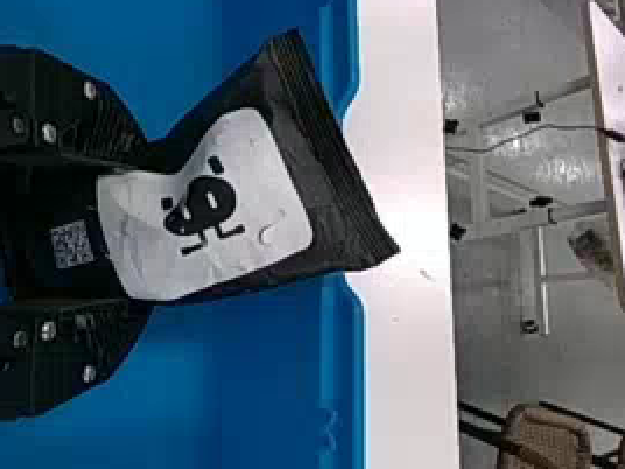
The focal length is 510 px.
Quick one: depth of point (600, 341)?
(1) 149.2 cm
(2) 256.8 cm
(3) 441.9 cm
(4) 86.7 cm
(2)
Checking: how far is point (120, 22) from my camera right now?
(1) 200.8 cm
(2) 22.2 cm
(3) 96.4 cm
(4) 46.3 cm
(2)
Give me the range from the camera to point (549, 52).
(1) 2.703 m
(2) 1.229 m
(1)
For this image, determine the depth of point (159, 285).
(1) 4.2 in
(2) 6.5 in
(2)
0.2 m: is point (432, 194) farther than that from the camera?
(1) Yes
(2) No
(1)
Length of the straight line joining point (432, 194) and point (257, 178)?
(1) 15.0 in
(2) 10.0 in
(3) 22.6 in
(2)
